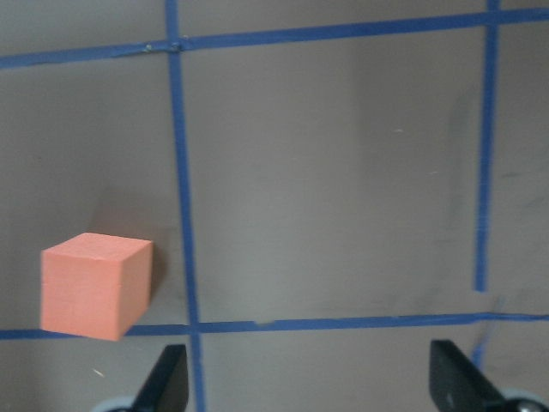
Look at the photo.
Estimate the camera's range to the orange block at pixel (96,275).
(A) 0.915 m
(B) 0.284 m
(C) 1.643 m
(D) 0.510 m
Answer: B
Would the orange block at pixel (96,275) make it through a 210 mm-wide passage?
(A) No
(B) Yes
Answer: B
